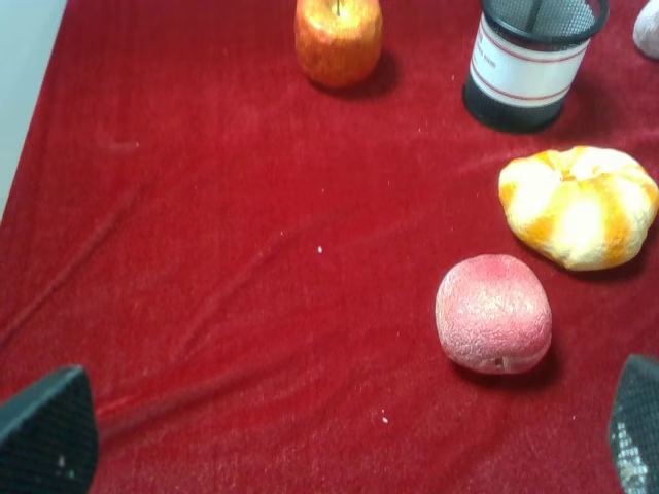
camera to the spot at pixel (x=376, y=397) distance pls
About 39.0 centimetres.
closest to cam between the spot at pixel (x=367, y=435) and the spot at pixel (x=267, y=259)?
The spot at pixel (x=367, y=435).
Would you say the spot at pixel (x=100, y=461) sits under 80 centimetres away from the camera?
Yep.
I want to know how far the spot at pixel (x=48, y=242) is from the camera.
About 45.2 centimetres.
How far into the scene is the spot at pixel (x=256, y=148), counting from the camera?
About 49.8 centimetres.
Looking at this photo, what's the depth of the spot at pixel (x=344, y=129)?
About 50.8 centimetres.
